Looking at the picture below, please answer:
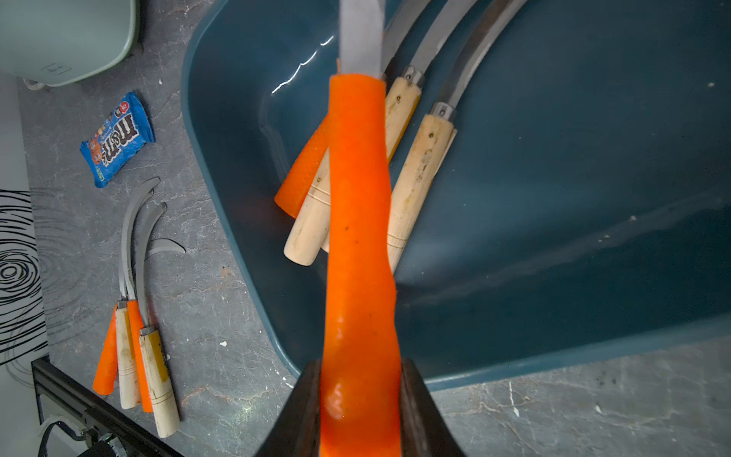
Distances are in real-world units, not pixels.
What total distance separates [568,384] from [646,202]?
118mm

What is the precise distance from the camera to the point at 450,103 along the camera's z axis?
0.161 m

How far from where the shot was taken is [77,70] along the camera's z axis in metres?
0.298

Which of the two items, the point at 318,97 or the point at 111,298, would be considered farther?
the point at 111,298

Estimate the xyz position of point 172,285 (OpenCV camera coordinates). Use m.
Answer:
(-0.239, 0.069, 0.328)

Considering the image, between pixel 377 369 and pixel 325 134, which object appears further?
pixel 325 134

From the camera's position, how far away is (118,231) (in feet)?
1.184

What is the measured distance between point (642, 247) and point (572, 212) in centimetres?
3.5

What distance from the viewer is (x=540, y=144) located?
15.9cm

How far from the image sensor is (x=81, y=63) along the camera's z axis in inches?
11.19

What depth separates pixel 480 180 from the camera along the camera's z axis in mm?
173

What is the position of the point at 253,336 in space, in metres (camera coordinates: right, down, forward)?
(-0.116, 0.112, 0.282)

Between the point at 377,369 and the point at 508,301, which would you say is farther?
the point at 508,301

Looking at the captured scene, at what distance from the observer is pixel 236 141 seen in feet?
0.659

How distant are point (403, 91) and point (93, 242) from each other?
496mm

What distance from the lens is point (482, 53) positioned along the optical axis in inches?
6.04

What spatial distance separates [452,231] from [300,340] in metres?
0.130

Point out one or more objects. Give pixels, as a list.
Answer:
- orange-handled sickle (358, 237)
